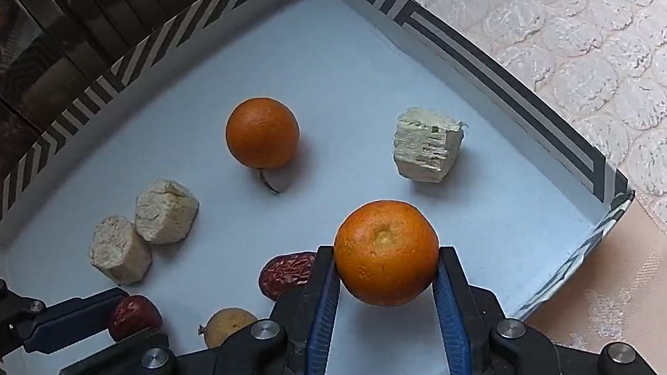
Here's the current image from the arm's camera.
Query: Considering the gripper fingers open to 2 inches, is the small fruit @ (x=384, y=249) too wide to fit between them? (yes/no)
Result: No
Query: Answer right or left: where is the beige chunk @ (x=166, y=208) relative to the small fruit @ (x=384, y=249) in the photo?
Result: Left
